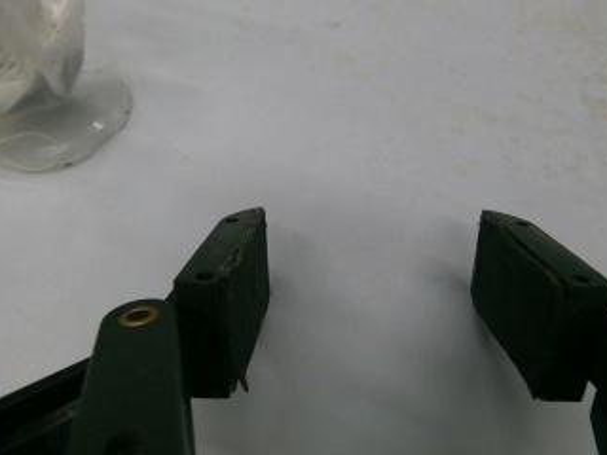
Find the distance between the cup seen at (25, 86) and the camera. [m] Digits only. 0.119
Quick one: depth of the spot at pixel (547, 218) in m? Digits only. 0.115
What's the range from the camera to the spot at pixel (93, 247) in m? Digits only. 0.119
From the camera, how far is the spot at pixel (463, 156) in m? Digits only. 0.128
